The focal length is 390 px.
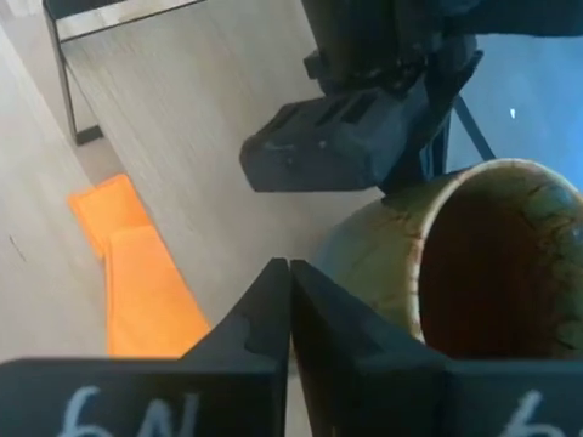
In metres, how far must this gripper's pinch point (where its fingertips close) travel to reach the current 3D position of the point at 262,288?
0.024

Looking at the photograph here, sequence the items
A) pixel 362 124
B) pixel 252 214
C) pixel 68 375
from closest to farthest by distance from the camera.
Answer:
pixel 68 375, pixel 362 124, pixel 252 214

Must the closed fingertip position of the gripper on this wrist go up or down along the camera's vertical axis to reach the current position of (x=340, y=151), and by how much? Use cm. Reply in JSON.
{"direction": "up", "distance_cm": 4.0}

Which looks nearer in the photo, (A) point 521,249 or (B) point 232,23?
(A) point 521,249

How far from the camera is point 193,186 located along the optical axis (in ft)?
0.696

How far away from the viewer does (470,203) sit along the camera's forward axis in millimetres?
181

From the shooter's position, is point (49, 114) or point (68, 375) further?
point (49, 114)

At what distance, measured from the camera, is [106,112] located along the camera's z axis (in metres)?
0.197

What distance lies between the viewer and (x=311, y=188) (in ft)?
0.469

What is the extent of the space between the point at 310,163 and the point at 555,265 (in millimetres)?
125

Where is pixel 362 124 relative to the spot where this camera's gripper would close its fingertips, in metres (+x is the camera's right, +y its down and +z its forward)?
(0.022, -0.048, 0.019)

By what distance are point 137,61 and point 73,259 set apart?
18.2 centimetres

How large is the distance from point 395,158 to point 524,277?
0.345ft

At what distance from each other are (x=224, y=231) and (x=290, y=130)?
94 mm

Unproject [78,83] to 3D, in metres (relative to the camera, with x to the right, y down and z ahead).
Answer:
(-0.109, -0.069, 0.192)

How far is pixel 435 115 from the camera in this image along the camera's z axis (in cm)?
16.8

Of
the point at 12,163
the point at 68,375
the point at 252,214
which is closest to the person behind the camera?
the point at 68,375

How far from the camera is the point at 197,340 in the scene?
33.1 centimetres

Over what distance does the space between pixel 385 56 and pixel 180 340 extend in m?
0.266

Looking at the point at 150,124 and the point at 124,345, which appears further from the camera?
the point at 124,345

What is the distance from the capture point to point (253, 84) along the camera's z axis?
23.8cm

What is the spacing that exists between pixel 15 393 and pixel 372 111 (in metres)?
0.123

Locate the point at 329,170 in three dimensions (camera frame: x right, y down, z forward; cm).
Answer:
(1.2, -1.6, 13.3)

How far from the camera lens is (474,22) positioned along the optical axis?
0.163 m

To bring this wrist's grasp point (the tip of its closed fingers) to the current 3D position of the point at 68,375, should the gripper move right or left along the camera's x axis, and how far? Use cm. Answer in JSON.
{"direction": "left", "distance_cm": 2.0}

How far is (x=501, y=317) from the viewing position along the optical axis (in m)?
0.205

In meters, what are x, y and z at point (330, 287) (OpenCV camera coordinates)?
(0.009, 0.015, 0.089)
